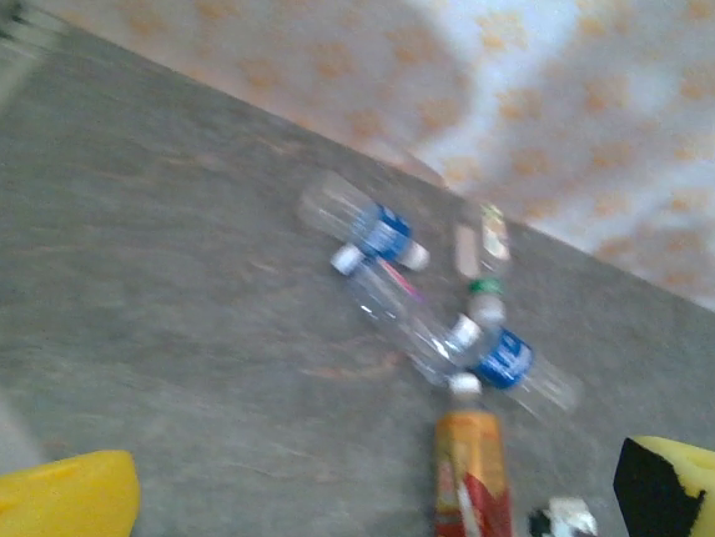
1. depth from camera for the surface at [286, 290]
(in meters) Tell me briefly.
Roughly 0.528 m.
2. Find the distance between the surface at [550, 18] and the camera. (in meters) Tell me briefly.
Approximately 0.488 m.
3. Report the depth value at the surface at [517, 535]. (in meters) Tell me briefly.
Somewhere near 0.508 m.
4. Next, the distance between the surface at [286, 290] and the surface at [517, 535]. (in meters) Answer in a sentence.
That's roughly 0.359 m.
5. please estimate depth for the surface at [389, 6]
(in meters) Tell me briefly.
Roughly 0.508 m.
6. How far off is the surface at [75, 214] from whoever took this picture in meters? Answer in a sentence.
I'd estimate 0.474 m.
